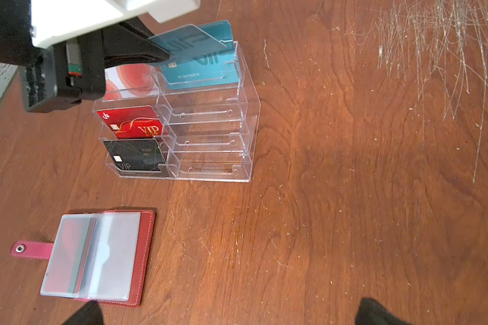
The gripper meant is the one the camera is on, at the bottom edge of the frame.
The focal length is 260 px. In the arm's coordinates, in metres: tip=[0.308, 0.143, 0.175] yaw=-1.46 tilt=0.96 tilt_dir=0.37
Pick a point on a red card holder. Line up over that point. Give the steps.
Red card holder: at (24, 250)
Spot straight below the gripper: (289, 303)
Error right in the image ≈ -0.354 m
Error up in the image ≈ 0.064 m
Image right, in the arm's axes = (cos(yaw), sin(yaw)) = (cos(-1.46), sin(-1.46)) = (0.111, -0.994)
Image up, in the arm's axes = (-sin(yaw), cos(yaw)) = (0.994, 0.111)
Move = error right × image right + error up × image up = -0.354 × (0.111, -0.994) + 0.064 × (0.994, 0.111) = (0.024, 0.359) m
Target = tip + move = (0.308, 0.143) + (0.024, 0.359) = (0.332, 0.502) m
Distance to move = √(0.024² + 0.359²) = 0.360 m
Already lined up (within 0.02 m)? 0.360 ≥ 0.02, so no
